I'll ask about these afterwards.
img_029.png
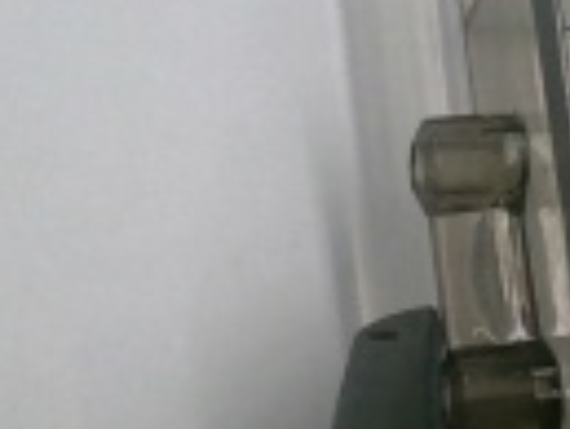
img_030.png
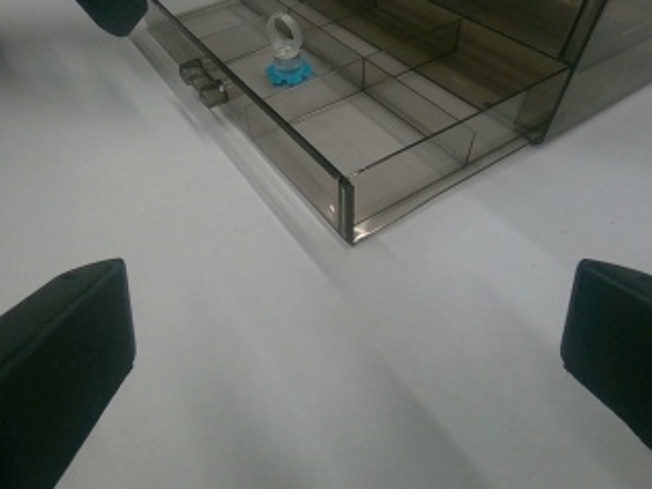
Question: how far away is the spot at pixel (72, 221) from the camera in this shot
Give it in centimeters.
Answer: 17.4

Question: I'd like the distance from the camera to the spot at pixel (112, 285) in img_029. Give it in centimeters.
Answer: 11.6

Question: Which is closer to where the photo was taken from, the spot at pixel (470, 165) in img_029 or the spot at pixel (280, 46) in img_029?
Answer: spot at pixel (470, 165) in img_029

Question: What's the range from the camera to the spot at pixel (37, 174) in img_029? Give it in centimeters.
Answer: 11.9

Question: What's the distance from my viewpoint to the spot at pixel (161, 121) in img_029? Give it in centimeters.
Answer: 12.2

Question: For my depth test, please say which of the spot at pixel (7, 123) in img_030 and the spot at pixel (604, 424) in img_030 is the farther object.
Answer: spot at pixel (7, 123) in img_030

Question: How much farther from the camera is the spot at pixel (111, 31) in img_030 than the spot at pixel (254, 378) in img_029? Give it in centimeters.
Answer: 9.2

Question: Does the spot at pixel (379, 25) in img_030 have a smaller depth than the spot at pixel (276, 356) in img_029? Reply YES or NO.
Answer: NO

